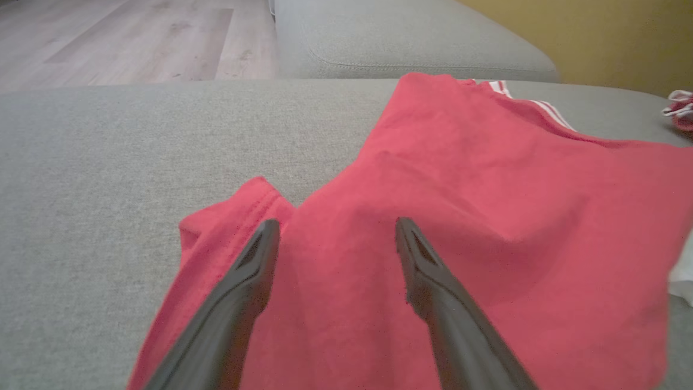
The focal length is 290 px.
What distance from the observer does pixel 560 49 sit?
65.9cm

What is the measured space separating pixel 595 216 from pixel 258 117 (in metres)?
0.264

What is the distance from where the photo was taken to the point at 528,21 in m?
0.738

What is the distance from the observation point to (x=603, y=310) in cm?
14.3

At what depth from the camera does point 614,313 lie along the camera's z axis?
0.142 metres

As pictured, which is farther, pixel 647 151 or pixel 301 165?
pixel 647 151

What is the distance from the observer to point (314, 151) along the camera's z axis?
22.4 cm

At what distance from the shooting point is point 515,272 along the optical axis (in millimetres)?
156

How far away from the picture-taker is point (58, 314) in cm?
12.4

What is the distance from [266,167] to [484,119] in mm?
198

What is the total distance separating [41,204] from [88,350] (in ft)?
0.363

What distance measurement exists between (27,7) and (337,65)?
99.49 inches

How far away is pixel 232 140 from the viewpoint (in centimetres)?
22.7

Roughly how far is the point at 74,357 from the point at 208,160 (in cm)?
13.4

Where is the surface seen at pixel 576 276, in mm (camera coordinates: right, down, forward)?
(128, 46, 161)

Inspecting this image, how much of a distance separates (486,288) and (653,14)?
70.4cm

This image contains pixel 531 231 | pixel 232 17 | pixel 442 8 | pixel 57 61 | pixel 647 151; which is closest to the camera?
pixel 531 231

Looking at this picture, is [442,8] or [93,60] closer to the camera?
[442,8]

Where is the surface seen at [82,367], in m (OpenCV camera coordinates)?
(-0.112, 0.073, 0.112)

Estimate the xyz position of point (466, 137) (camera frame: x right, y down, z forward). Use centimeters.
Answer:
(9.5, -4.5, 23.4)

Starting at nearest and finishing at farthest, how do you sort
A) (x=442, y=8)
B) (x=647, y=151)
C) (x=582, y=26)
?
(x=647, y=151) < (x=582, y=26) < (x=442, y=8)

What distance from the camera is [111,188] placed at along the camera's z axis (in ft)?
0.589

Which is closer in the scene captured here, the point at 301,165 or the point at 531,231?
the point at 531,231
